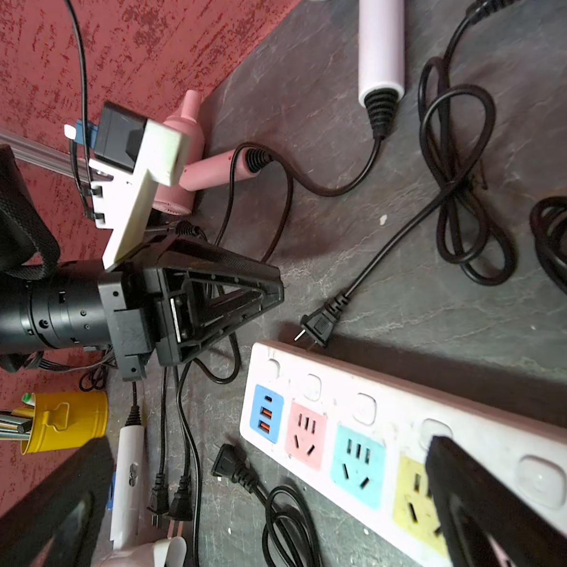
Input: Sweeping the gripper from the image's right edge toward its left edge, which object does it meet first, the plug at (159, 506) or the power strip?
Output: the power strip
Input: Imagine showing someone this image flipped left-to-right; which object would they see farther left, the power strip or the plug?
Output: the power strip
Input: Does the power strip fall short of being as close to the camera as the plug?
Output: no
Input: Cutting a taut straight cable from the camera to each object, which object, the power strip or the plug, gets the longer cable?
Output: the plug
